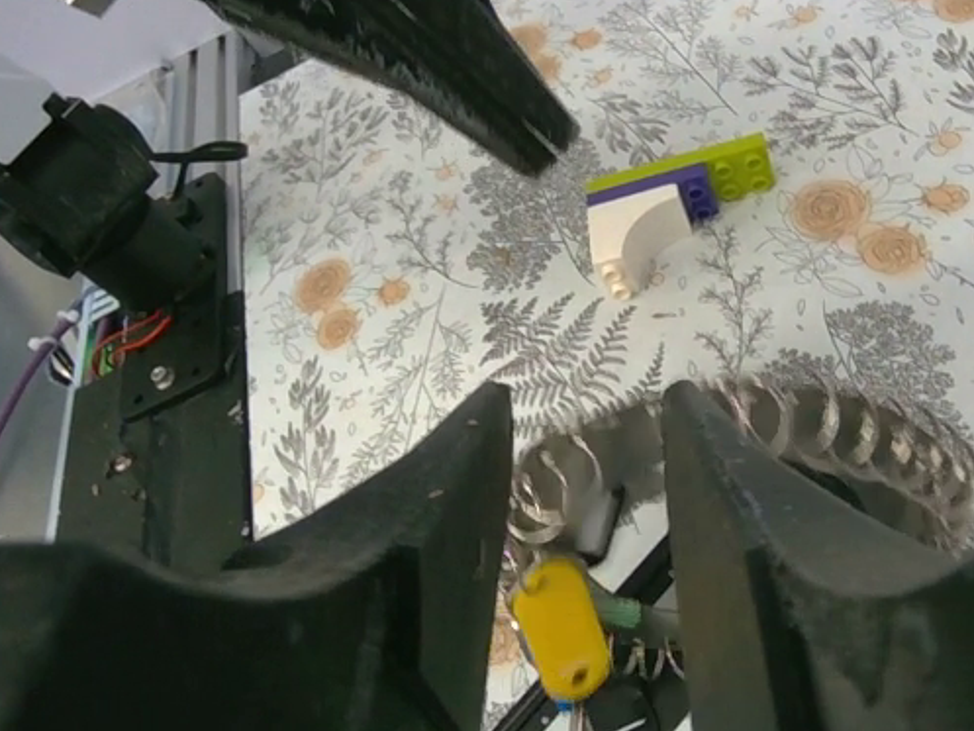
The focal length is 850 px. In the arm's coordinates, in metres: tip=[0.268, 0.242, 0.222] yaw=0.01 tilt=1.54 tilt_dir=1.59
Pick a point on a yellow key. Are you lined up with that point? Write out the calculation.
Yellow key: at (567, 651)
Spot straight below the gripper: (780, 688)
Offset right in the picture ~ -0.058 m
Offset up in the picture ~ 0.001 m
Picture right, in the arm's axes = (cos(yaw), sin(yaw)) = (cos(0.01), sin(0.01)) = (1.000, 0.010)
Picture up, in the arm's axes = (-sin(yaw), cos(yaw)) = (-0.010, 1.000)
Move = offset right * picture right + offset up * picture up = -0.058 * (1.000, 0.010) + 0.001 * (-0.010, 1.000) = (-0.058, 0.000) m
Target = tip + move = (0.268, 0.242) + (-0.058, 0.000) = (0.210, 0.242) m
Distance to move = sqrt((-0.058)**2 + 0.000**2) = 0.058 m
Lined up (within 0.02 m)? 0.058 >= 0.02, so no
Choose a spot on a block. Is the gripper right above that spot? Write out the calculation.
Block: at (635, 224)
Spot straight below the gripper: (780, 688)
Offset right in the picture ~ -0.038 m
Offset up in the picture ~ 0.213 m
Picture right, in the arm's axes = (cos(yaw), sin(yaw)) = (cos(0.01), sin(0.01)) = (1.000, 0.010)
Picture up, in the arm's axes = (-sin(yaw), cos(yaw)) = (-0.010, 1.000)
Move = offset right * picture right + offset up * picture up = -0.038 * (1.000, 0.010) + 0.213 * (-0.010, 1.000) = (-0.040, 0.213) m
Target = tip + move = (0.268, 0.242) + (-0.040, 0.213) = (0.228, 0.455) m
Distance to move = sqrt((-0.040)**2 + 0.213**2) = 0.217 m
Lined up (within 0.02 m)? 0.217 >= 0.02, so no
